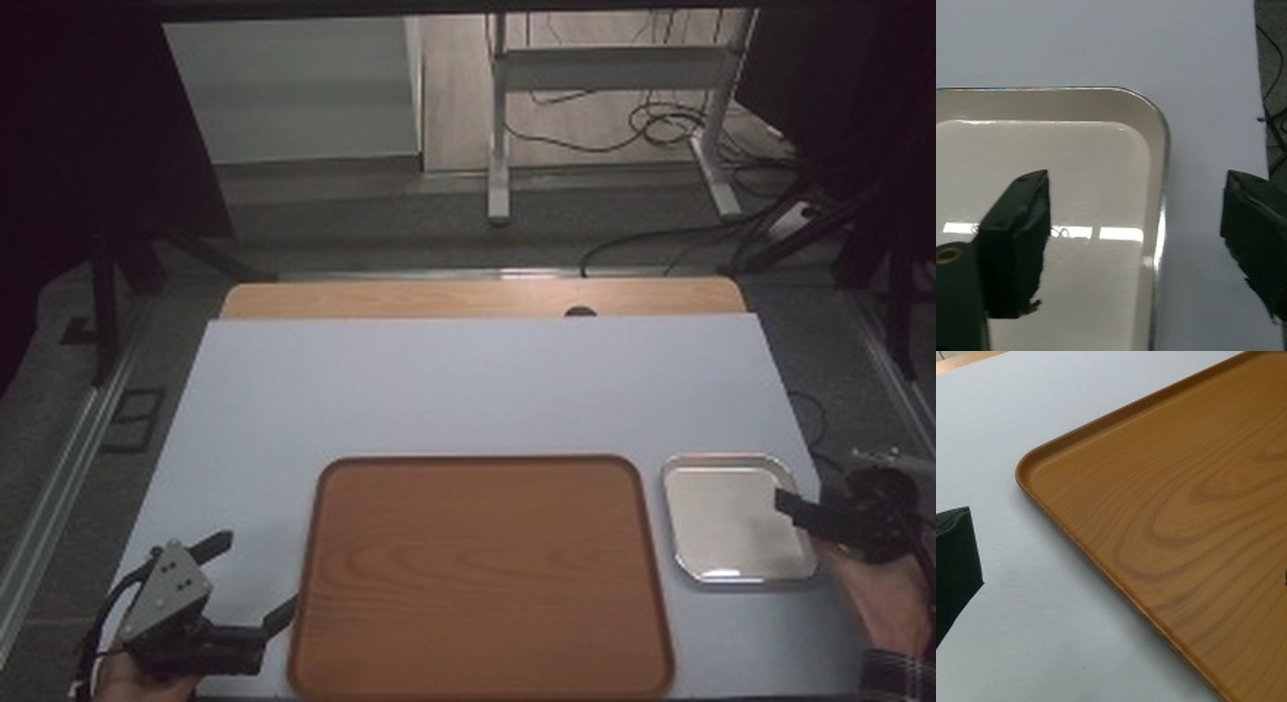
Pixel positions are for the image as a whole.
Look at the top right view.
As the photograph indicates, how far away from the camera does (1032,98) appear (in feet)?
0.532

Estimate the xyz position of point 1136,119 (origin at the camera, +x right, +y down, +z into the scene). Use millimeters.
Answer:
(12, -27, 155)

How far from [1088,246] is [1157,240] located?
0.104 feet

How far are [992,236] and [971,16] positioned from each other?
0.689ft

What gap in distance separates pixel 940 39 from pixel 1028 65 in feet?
0.252

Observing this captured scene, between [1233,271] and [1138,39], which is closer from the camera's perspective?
[1233,271]

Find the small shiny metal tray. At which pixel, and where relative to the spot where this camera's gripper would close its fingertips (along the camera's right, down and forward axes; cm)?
(1163, 168), offset (1.4, -0.9, 2.1)

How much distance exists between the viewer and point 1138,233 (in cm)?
13.8

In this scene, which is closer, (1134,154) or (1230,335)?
(1230,335)

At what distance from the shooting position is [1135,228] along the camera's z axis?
5.47 inches

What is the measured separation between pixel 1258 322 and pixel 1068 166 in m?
0.104

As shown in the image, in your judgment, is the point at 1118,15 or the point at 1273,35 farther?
the point at 1273,35

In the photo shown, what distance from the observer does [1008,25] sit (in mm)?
210

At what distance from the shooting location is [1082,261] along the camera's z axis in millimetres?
136

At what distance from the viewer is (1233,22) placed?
18.1 centimetres

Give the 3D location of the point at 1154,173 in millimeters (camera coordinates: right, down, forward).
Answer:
(20, -1, 147)

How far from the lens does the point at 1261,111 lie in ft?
0.508

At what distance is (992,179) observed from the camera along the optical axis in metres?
0.160
